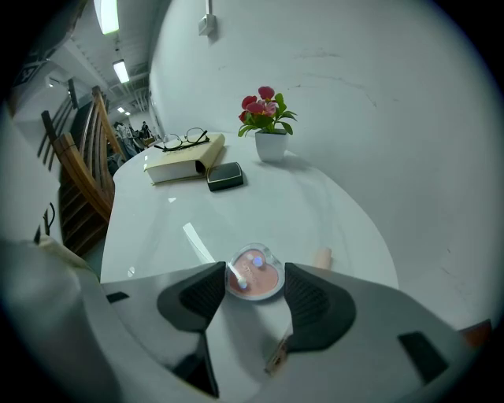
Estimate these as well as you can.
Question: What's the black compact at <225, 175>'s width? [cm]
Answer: about 6.6 centimeters

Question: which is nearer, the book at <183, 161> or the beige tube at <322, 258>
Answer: the beige tube

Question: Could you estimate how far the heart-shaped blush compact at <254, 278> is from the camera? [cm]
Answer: about 10.3 centimeters

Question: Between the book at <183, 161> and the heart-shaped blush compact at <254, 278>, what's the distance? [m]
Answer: about 0.244 meters

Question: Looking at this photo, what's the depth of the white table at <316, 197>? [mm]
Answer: about 188 millimeters

